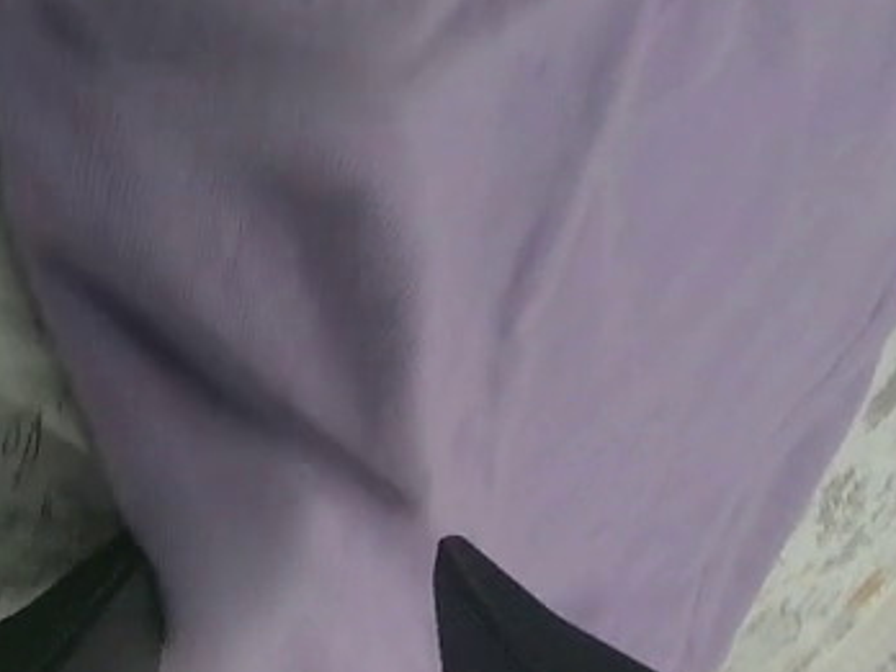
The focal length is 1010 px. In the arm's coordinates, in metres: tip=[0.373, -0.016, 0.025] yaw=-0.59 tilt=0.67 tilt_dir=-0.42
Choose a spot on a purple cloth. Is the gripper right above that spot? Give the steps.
Purple cloth: pixel (487, 178)
Where the gripper would land: (250, 513)
Gap right in the picture ≈ 0.041 m
Gap up in the picture ≈ 0.043 m
Picture right, in the arm's axes = (cos(yaw), sin(yaw)) = (cos(-0.59), sin(-0.59)) = (0.831, -0.556)
Picture up, in the arm's axes = (-sin(yaw), cos(yaw)) = (0.556, 0.831)
Move = gap right × picture right + gap up × picture up = 0.041 × (0.831, -0.556) + 0.043 × (0.556, 0.831) = (0.058, 0.013) m
New position = tip + move = (0.373, -0.016) + (0.058, 0.013) = (0.431, -0.003) m
Distance to move = √(0.058² + 0.013²) = 0.059 m
Lined up (within 0.02 m)? 0.059 ≥ 0.02, so no
